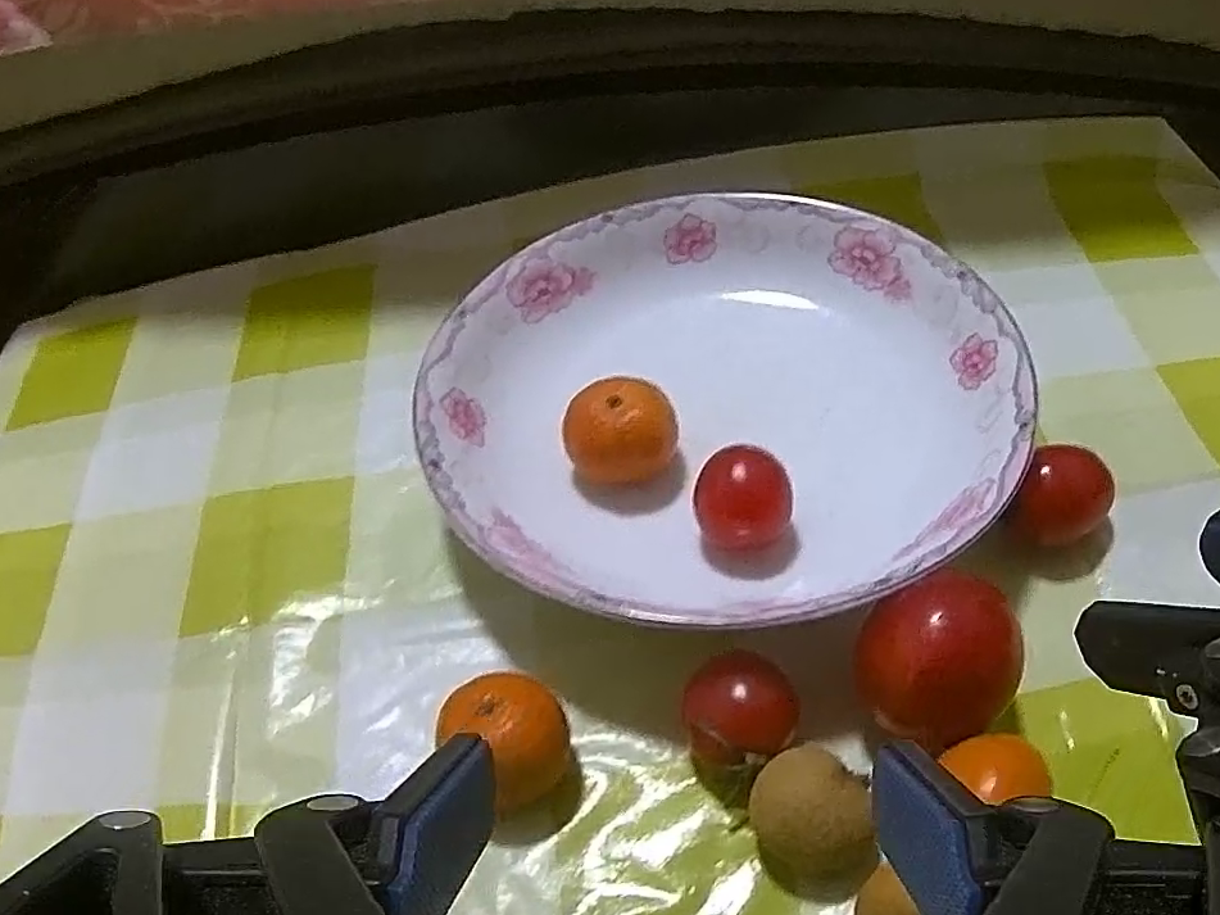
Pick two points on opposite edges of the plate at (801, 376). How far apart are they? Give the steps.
Actual size ≈ 17.6 cm
Edge pixels: (415, 424), (1035, 396)
Size in pixels = √((1035 − 415)² + (424 − 396)²) = 621 px
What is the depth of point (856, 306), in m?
0.316
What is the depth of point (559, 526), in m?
0.266
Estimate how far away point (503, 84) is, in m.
0.343
